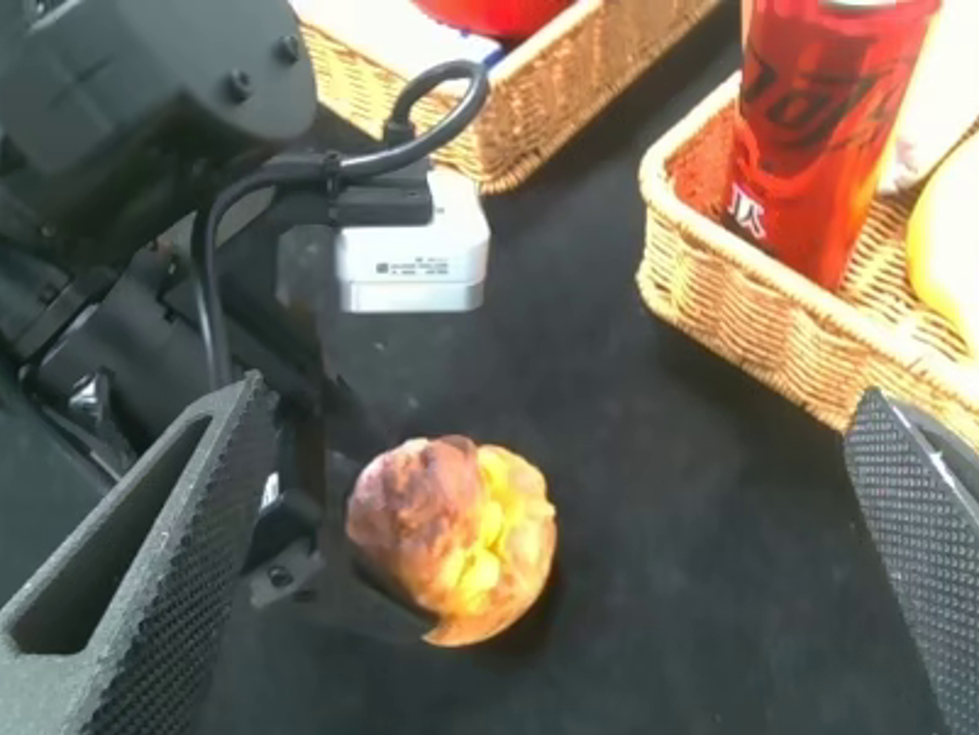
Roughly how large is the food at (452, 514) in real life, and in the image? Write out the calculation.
Real size ≈ 7.3 cm
Edges: (399, 446), (525, 608)
Size in pixels = √((525 - 399)² + (608 - 446)²) = 205 px
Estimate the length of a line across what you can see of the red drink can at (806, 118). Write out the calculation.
Real size ≈ 5.2 cm
Edges: (741, 96), (885, 145)
Size in pixels = √((885 - 741)² + (145 - 96)²) = 152 px
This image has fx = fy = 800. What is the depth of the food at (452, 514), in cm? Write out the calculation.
Depth = focal length · real size / size in pixels = 800 · 7.3 / 205 = 28.5 cm
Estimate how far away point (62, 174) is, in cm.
15.6
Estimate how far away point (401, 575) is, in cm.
27.1
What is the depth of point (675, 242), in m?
0.322
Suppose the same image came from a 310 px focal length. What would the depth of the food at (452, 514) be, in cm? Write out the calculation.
Depth = focal length · real size / size in pixels = 310 · 7.3 / 205 = 11.0 cm
